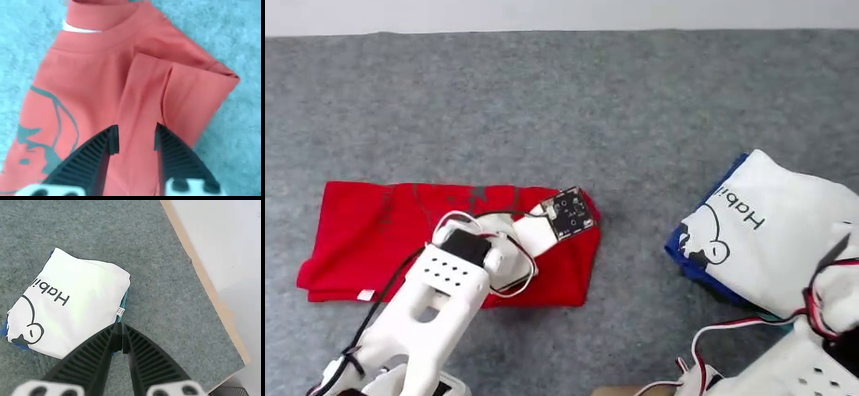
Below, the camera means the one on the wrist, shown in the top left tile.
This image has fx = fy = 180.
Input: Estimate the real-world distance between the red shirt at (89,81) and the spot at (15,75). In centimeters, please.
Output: around 8.7 cm
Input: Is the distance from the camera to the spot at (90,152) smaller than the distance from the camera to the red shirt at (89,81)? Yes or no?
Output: yes
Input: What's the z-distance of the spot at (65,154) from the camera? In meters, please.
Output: around 0.178 m
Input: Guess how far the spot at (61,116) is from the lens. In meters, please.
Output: around 0.174 m
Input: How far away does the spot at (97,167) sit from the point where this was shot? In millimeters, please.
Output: around 92 mm
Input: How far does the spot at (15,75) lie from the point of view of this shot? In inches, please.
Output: around 7.6 in
